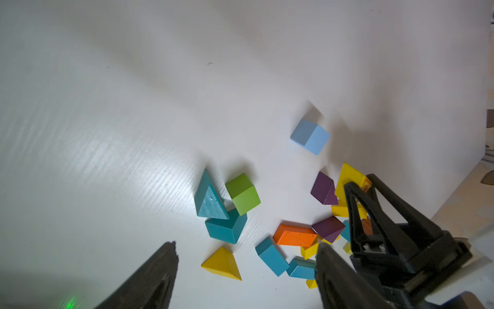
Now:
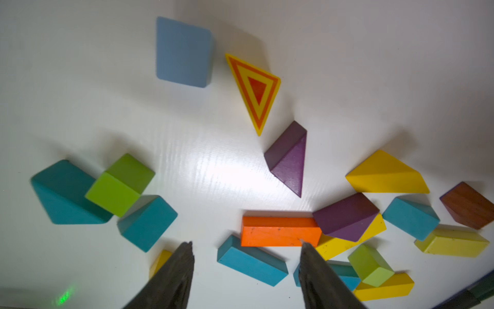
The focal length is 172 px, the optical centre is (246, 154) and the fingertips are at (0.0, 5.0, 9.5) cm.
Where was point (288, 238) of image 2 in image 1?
[300, 240]
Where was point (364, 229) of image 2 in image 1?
[336, 237]
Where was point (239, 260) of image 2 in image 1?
[270, 255]
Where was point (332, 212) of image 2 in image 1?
[321, 226]
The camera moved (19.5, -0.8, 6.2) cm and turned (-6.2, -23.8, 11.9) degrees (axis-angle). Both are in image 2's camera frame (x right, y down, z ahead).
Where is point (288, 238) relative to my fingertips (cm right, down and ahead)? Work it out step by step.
In image 1: (300, 240)
Lens distortion: small
Without the rotation = (300, 240) rotated by (6.2, 23.8, -11.9) degrees = (411, 214)
Shift in x = 411 - 288 = 123 px
Pixels from centre = 411 - 246 = 165 px
Depth = (focal length * move right - pixels from centre * move ahead) / shift = (172 * 19.5 - 165 * 6.2) / 123 = (3354 - 1023) / 123 = 2331 / 123 = 19.0 cm
Right of the camera ~ 4.6 cm
Down from the camera ~ 8.6 cm
From the fingertips = (right, down, depth) - fingertips = (4.6, 8.6, 19.0) - (0.0, 5.0, 9.5) = (4.6, 3.6, 9.5) cm
Between the fingers? no
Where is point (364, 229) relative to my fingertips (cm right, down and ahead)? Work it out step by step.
In image 1: (336, 237)
Lens distortion: small
Without the rotation = (336, 237) rotated by (6.2, 23.8, -11.9) degrees = (475, 209)
Shift in x = 475 - 364 = 111 px
Pixels from centre = 475 - 246 = 229 px
Depth = (focal length * move right - pixels from centre * move ahead) / shift = (172 * 19.5 - 229 * 6.2) / 111 = (3354 - 1419.8) / 111 = 1934.2 / 111 = 17.4 cm
Right of the camera ~ 12.0 cm
Down from the camera ~ 7.1 cm
From the fingertips = (right, down, depth) - fingertips = (12.0, 7.1, 17.4) - (0.0, 5.0, 9.5) = (12.0, 2.1, 7.9) cm
Between the fingers? no
